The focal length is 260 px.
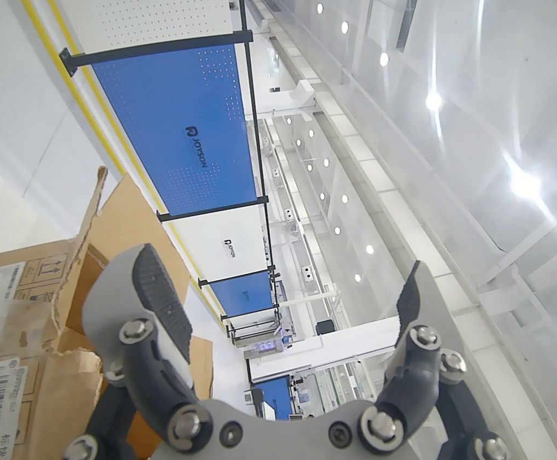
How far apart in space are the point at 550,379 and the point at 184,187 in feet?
19.908

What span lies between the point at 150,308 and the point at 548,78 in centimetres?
498.9

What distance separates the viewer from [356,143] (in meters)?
7.193

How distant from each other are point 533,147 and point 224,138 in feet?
13.846

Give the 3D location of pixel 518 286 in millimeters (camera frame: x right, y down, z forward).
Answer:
(3976, 922, 3943)

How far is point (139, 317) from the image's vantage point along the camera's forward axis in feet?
0.274

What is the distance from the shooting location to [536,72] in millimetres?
3154

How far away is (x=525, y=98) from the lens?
3.378 m

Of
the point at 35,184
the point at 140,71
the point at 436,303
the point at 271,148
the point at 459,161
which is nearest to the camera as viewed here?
the point at 436,303

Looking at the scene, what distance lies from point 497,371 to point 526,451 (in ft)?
4.194

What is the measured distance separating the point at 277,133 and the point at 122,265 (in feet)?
30.879

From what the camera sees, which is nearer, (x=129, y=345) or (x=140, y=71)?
(x=129, y=345)

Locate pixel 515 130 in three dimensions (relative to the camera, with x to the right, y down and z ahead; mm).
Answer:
(3464, -1479, 3612)

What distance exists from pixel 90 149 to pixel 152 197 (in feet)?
2.637

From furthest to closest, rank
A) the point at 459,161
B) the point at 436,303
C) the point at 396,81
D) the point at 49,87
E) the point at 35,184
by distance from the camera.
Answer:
the point at 396,81 > the point at 459,161 > the point at 49,87 > the point at 35,184 > the point at 436,303

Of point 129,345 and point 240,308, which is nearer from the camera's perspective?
point 129,345

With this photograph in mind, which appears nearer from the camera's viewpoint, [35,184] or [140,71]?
[35,184]

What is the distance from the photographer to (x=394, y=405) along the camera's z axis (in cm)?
6.3

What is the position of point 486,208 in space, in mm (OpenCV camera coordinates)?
(3606, -379, 4326)

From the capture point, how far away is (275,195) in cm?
791.5

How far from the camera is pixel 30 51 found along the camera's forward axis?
132.8 centimetres

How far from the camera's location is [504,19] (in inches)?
132.35

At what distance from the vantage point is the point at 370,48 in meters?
6.190
